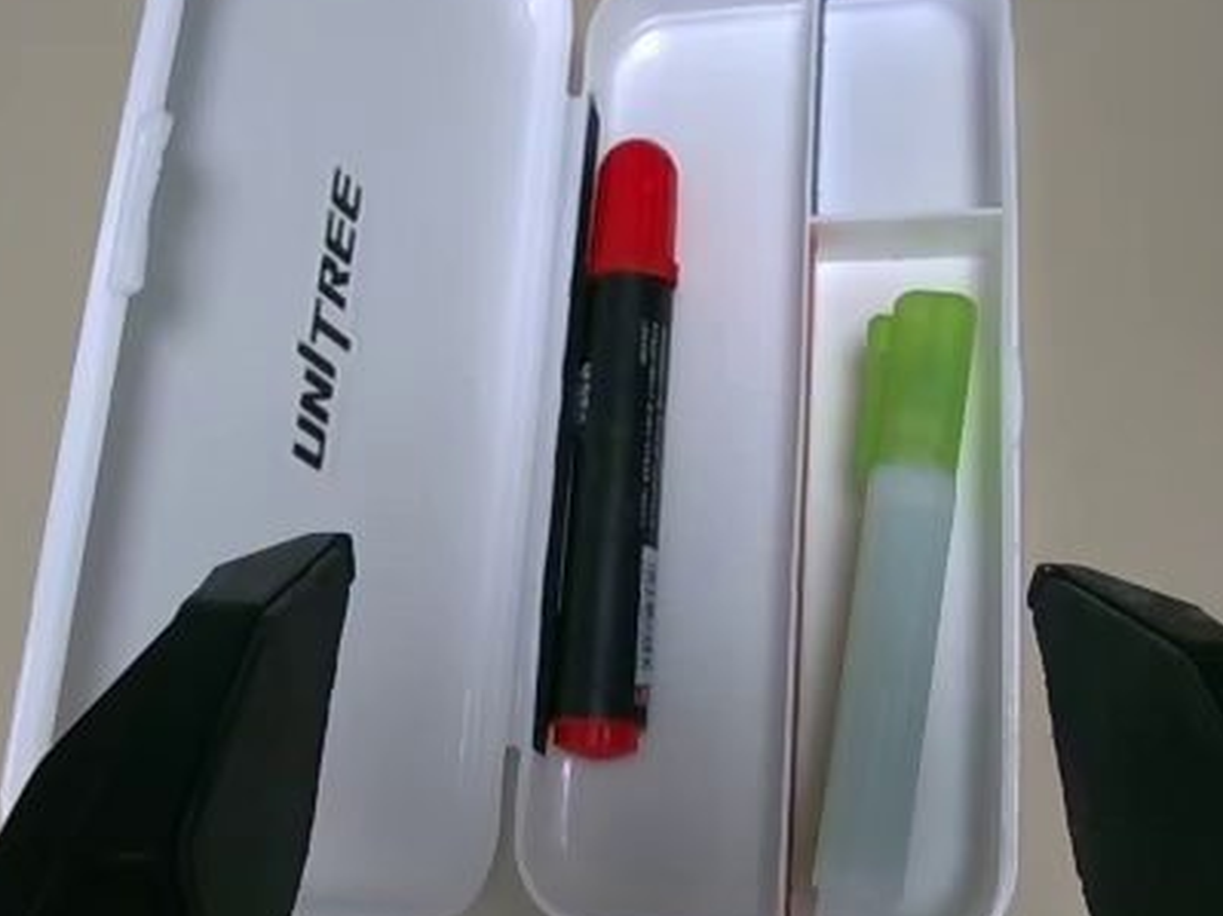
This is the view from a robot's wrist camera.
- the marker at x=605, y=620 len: 12.4cm.
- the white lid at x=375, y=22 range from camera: 21.8cm.
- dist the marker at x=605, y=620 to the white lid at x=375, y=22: 11.6cm.
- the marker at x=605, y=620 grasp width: 1.6cm.
